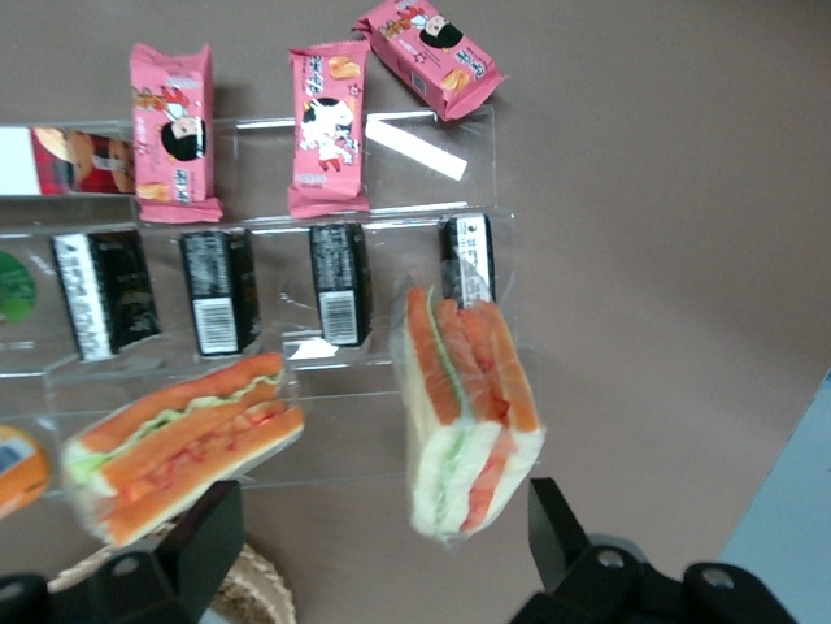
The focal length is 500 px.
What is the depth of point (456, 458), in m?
0.207
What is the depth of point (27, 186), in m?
0.302
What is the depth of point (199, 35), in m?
0.396
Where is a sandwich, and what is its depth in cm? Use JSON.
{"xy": [143, 464], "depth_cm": 19.8}
